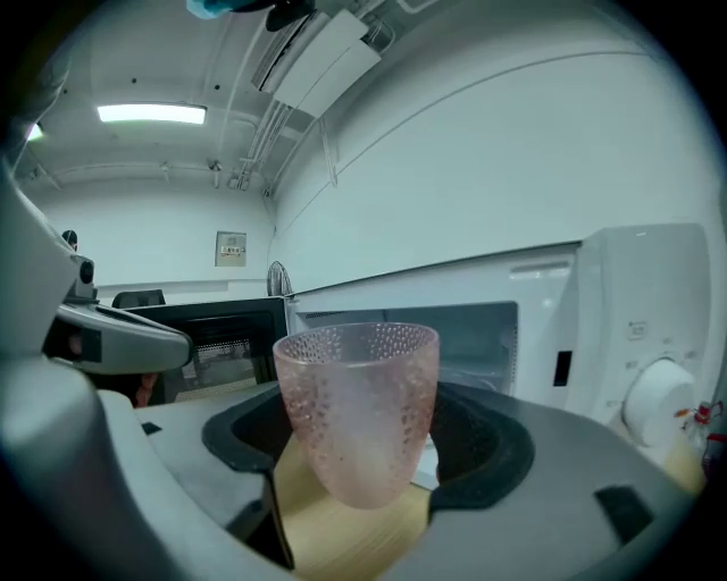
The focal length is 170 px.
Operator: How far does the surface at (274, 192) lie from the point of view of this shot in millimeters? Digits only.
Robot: 2470
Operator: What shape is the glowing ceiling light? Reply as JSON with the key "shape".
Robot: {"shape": "rectangular"}
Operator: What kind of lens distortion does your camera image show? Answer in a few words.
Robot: Wide-angle fisheye distortion
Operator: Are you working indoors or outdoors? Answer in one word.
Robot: Indoors
